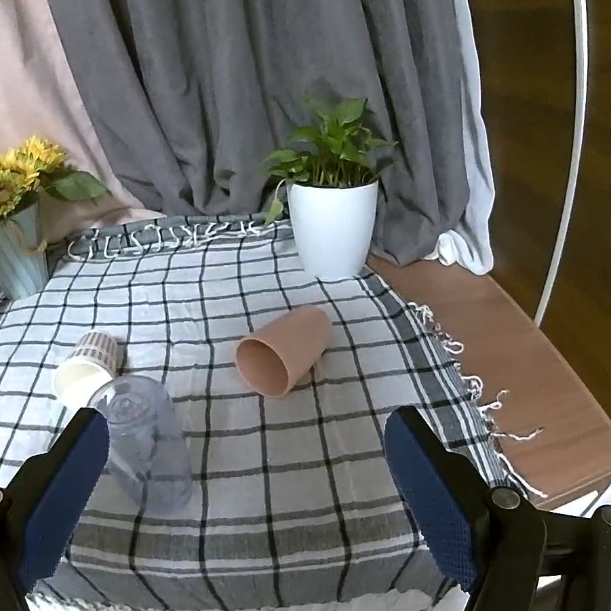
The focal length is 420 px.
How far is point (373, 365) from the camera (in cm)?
47.3
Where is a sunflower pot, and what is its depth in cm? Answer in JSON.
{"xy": [11, 253], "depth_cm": 63.8}
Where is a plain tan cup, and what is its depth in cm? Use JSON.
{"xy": [283, 350], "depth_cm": 41.8}
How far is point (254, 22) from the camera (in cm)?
58.4
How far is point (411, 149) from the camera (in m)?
0.569
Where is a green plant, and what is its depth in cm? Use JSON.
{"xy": [340, 148], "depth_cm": 52.6}
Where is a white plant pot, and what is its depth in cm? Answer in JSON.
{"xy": [332, 219], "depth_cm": 58.3}
